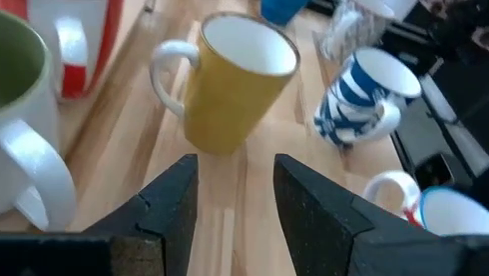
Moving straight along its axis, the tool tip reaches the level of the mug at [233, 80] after 16 centimetres.
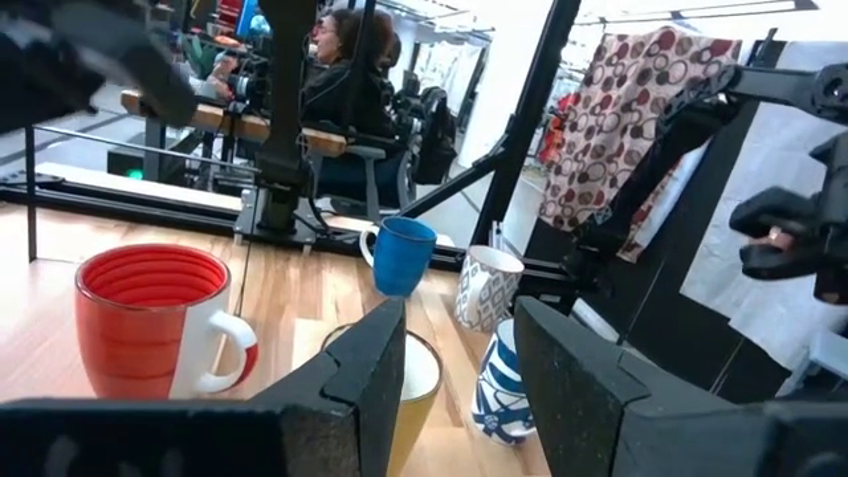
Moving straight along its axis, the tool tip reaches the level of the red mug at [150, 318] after 12 centimetres.
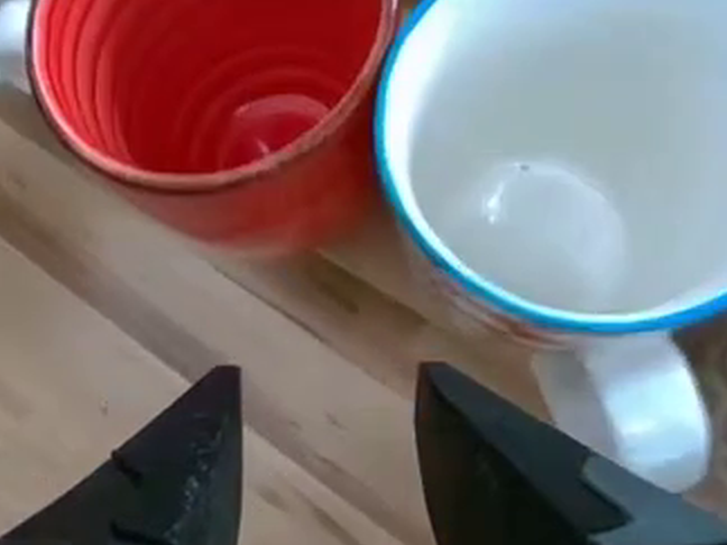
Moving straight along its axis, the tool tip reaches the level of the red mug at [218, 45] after 14 centimetres.
